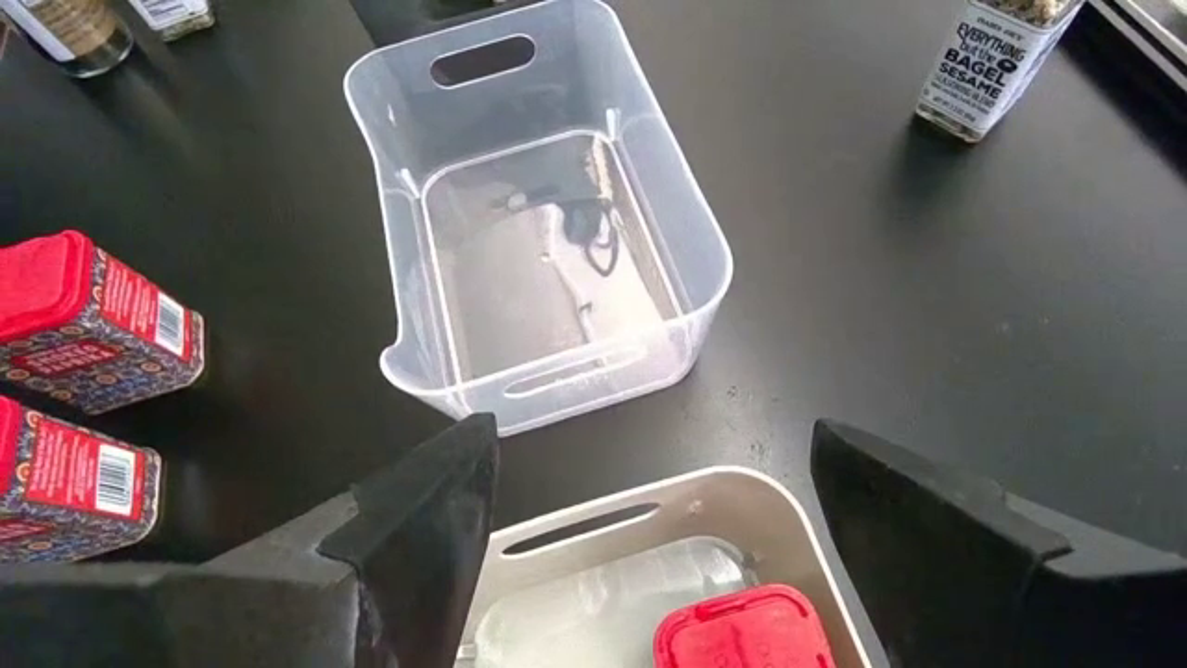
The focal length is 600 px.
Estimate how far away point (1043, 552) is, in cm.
6.0
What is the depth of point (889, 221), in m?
0.331
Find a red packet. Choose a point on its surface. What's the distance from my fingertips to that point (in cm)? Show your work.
Where the fingertips would meet: at (667, 442), depth ≈ 10.9 cm
Red packet: at (753, 629), depth ≈ 17.3 cm
Ahead = object depth − fingertip depth = 17.3 − 10.9 = 6.4 cm
Right of the fingertips ≈ 3.1 cm
Down from the fingertips ≈ 6.5 cm
Straight-line distance = √(ahead² + right² + down²) = √(6.4² + 3.1² + 6.5²) = 9.6 cm
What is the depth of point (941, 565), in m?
0.071
